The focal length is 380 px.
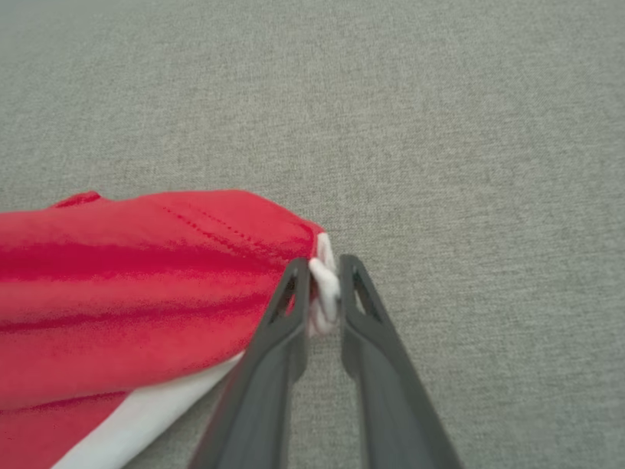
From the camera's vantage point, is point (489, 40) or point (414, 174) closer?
point (414, 174)

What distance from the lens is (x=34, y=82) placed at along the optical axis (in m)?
0.237

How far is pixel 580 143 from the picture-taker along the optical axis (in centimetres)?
16.3

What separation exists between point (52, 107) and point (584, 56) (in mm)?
292

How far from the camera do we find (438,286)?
5.58 inches

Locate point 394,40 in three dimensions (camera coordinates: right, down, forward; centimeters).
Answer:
(4.5, -10.7, 20.9)

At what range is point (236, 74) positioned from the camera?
0.690 ft

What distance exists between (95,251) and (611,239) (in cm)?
19.1

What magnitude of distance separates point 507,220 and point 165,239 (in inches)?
5.17

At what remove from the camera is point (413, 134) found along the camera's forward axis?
17.5 centimetres

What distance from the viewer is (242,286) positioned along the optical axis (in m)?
0.137

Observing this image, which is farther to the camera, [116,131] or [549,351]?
[116,131]

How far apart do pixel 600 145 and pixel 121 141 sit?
8.95 inches

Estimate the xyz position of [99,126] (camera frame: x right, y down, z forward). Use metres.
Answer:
(-0.116, -0.059, 0.205)

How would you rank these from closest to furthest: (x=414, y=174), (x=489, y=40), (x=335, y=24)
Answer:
(x=414, y=174) → (x=489, y=40) → (x=335, y=24)

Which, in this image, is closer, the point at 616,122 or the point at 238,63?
the point at 616,122

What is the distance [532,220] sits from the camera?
0.489 ft

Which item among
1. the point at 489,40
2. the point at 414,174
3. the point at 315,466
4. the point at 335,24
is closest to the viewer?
the point at 315,466

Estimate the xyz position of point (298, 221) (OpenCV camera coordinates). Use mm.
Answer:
(-5, -5, 148)

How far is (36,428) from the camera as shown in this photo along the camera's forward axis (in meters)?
0.127

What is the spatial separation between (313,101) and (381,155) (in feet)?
0.161

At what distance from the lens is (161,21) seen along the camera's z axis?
252 millimetres

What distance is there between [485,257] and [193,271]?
110 millimetres
